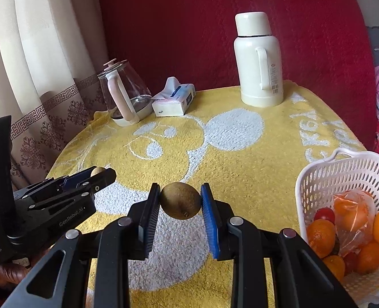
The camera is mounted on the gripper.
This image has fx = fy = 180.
Would you say point (280, 115) is behind the white perforated basket located at (324, 175), depth-wise, from the camera's view? Answer yes or no. Answer: yes
Which of the two, point (50, 200) or point (310, 210), is further from the camera? Answer: Point (310, 210), I'd say.
At what distance from the camera does the darker brown fruit located at (180, 200) appear? Answer: That's 11.2 centimeters.
Point (235, 240): less than 4 centimeters from camera? Answer yes or no. Answer: no
How far is the darker brown fruit located at (180, 200) to point (145, 4)? Answer: Looks like 116.6 centimeters.
